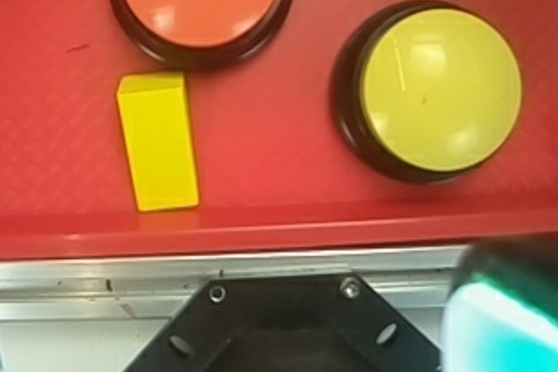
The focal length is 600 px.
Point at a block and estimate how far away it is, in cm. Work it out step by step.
Location: (159, 140)
Edges: (149, 74), (165, 209)
Span in the image = sqrt((165 - 149)^2 + (209 - 74)^2) = 136 px
Physical span: about 6.3 cm
Distance from the camera = focal length * physical span / span in the image = 600 * 6.3 / 136 = 27.8 cm
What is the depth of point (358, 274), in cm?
27.4
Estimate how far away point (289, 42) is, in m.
0.29
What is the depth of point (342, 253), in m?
0.28
